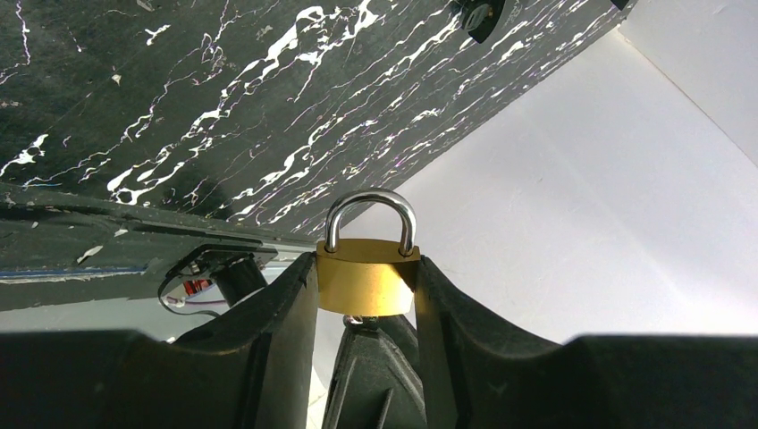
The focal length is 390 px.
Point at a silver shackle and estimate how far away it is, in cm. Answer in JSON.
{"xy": [374, 194], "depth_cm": 13.2}
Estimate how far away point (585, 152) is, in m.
0.735
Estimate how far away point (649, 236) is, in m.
0.701
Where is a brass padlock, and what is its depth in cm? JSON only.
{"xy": [364, 268], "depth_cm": 13.7}
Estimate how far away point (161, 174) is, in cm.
30.6
